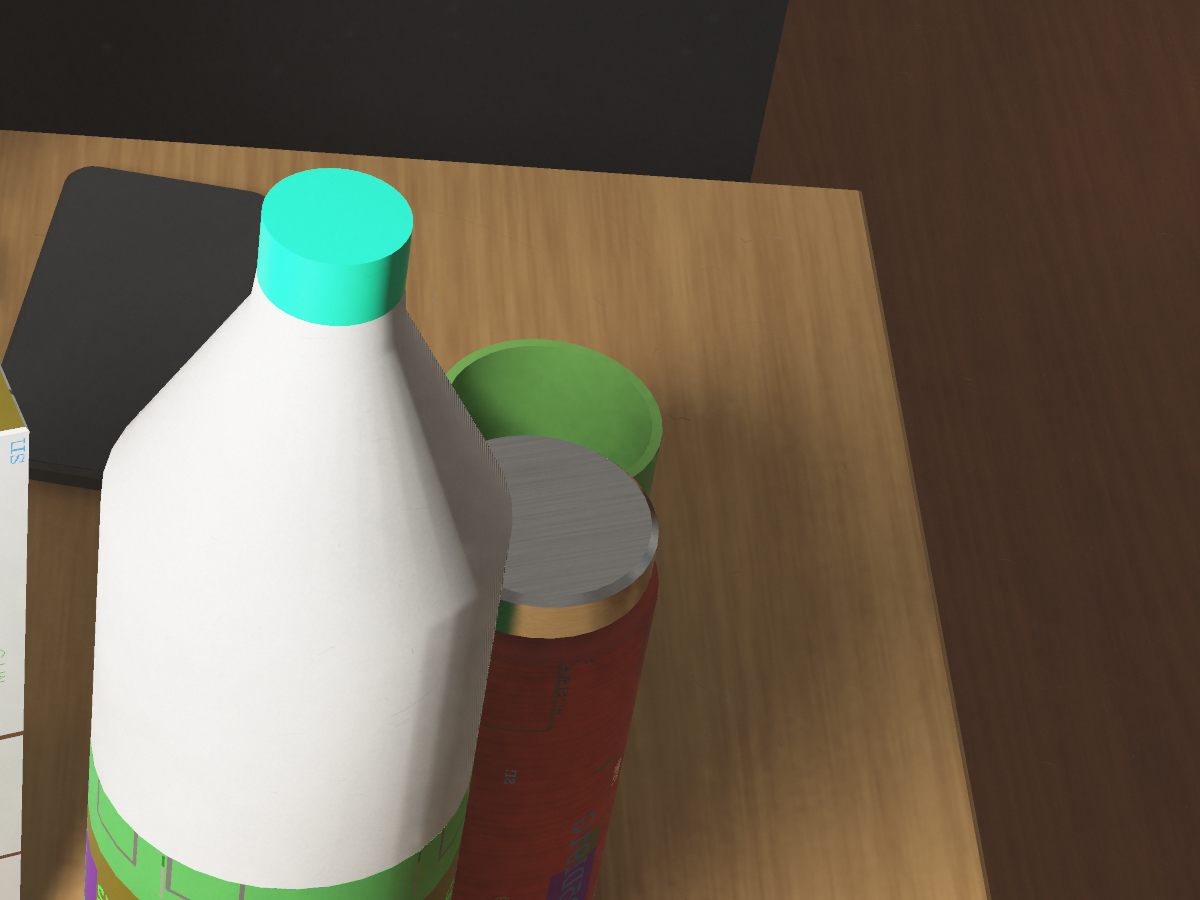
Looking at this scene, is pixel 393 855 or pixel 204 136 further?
pixel 204 136

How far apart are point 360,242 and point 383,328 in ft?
0.067

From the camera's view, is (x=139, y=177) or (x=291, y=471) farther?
(x=139, y=177)

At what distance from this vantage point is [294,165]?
1.145 m

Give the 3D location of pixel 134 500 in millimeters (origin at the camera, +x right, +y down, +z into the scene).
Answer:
(-97, 10, 671)

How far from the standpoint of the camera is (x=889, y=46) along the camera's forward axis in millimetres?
2417

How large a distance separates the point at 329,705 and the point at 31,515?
35.2 cm

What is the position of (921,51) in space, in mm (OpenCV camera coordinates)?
(241, -298, 2417)

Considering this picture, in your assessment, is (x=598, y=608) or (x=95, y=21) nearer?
(x=598, y=608)

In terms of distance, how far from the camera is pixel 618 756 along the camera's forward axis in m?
0.853

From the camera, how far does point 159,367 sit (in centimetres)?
104.7

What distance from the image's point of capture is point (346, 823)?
702mm

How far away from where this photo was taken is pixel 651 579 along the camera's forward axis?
2.708 feet

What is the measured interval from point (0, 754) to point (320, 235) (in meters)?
0.246

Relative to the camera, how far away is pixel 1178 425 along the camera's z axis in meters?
2.145

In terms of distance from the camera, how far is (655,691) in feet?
3.227

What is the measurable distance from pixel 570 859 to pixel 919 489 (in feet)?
4.012
